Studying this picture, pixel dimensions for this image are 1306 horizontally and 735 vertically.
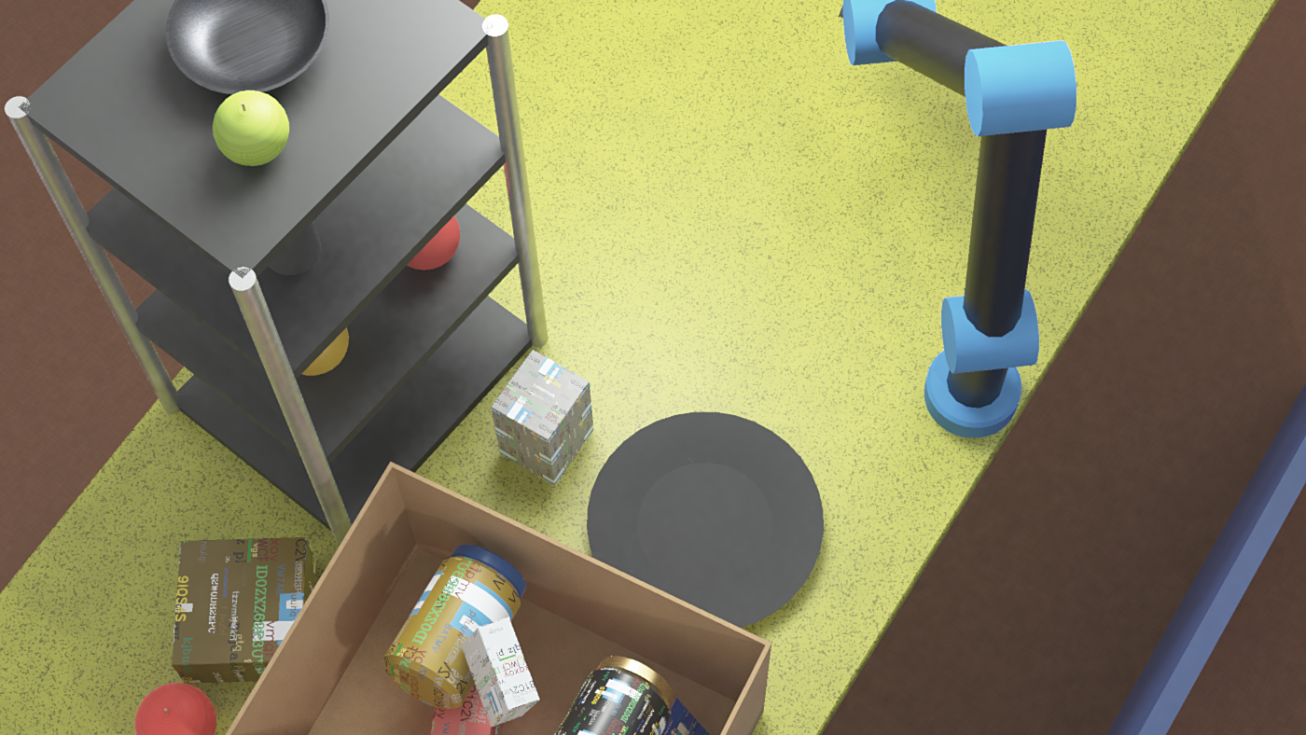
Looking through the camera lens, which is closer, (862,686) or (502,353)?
(502,353)

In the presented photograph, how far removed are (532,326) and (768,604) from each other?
390 millimetres

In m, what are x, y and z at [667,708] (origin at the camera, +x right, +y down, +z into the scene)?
(0.014, 0.319, 2.006)

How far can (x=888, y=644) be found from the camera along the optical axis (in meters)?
3.15

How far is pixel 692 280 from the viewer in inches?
92.94

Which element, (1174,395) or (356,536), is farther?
(1174,395)

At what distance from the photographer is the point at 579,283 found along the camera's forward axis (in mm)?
2361

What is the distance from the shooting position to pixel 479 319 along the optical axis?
7.628 feet

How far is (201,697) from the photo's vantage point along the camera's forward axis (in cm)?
210.8

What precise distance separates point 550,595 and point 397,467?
22.4 cm

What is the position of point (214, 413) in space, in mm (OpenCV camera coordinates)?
(-467, 49, 2281)

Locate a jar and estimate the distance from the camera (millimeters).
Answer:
(450,622), 2007 millimeters

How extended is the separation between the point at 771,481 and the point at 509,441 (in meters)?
0.28

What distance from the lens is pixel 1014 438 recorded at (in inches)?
129.53

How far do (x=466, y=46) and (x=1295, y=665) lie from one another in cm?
186.9

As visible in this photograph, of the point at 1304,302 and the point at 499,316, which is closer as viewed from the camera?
the point at 499,316

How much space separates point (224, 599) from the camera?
214.3cm

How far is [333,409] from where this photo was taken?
6.790 ft
